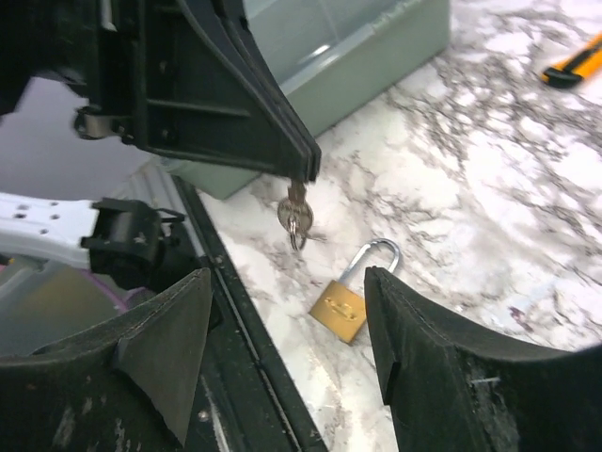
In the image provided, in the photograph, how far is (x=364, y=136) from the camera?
0.495 meters

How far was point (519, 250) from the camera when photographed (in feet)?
1.128

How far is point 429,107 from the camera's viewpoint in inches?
18.52

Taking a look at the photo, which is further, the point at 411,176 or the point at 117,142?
the point at 117,142

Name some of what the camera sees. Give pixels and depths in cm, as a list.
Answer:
- key (295, 215): 17.4 cm

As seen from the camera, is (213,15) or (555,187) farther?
(555,187)

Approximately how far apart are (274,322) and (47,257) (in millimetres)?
251

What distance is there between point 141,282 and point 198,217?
0.162 m

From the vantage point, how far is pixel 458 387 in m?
0.062

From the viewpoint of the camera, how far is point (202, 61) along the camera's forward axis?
16.3cm

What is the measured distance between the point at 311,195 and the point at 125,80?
1.078ft

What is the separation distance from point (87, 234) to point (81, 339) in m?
0.346

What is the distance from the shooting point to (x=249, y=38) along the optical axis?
0.577 ft

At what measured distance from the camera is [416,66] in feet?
1.650

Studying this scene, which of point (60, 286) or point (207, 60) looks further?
point (60, 286)

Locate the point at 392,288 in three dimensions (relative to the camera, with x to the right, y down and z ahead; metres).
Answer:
(0.028, 0.019, 0.115)

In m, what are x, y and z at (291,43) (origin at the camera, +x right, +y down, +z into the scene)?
(-0.014, -0.207, 0.411)

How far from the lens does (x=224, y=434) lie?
381 millimetres
